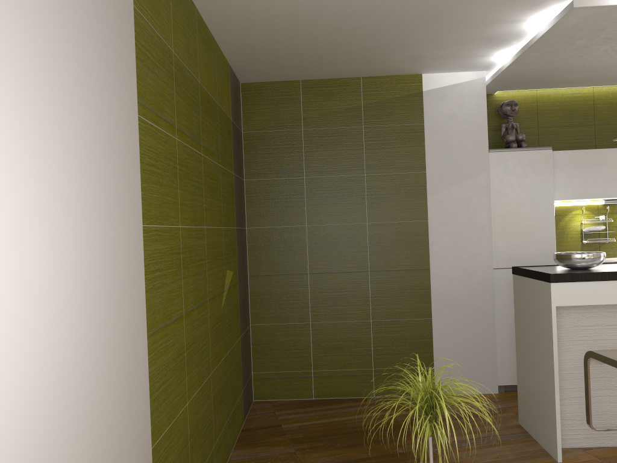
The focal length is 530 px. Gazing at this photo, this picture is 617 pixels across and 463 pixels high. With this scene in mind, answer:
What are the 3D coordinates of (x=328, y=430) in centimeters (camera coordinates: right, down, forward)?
(15, 144, 388)

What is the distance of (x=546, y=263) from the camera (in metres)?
4.54

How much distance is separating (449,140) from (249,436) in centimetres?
287

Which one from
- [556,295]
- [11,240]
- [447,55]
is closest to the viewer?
[11,240]

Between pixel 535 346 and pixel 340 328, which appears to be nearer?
pixel 535 346

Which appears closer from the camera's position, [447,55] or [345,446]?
[345,446]

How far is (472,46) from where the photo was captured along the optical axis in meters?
3.92

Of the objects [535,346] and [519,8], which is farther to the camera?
[535,346]

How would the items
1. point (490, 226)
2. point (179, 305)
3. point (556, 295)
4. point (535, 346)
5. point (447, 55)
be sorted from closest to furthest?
1. point (179, 305)
2. point (556, 295)
3. point (535, 346)
4. point (447, 55)
5. point (490, 226)

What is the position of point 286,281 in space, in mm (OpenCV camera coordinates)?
(-190, 429, 4609)

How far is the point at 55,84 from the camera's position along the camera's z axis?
1388mm

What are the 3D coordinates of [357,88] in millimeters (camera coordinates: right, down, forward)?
(422, -1223, 4587)

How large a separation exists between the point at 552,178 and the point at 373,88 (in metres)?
1.71

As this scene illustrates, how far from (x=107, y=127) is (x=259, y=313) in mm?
3090

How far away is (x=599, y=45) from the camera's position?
3743mm

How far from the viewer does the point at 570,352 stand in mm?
3412

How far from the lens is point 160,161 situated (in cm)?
226

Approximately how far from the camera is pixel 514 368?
4556 mm

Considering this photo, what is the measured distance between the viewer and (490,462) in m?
3.25

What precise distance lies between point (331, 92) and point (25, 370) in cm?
381

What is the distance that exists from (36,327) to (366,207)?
3.55 meters

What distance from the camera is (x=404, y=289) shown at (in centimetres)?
458

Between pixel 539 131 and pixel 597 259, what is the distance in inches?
78.3
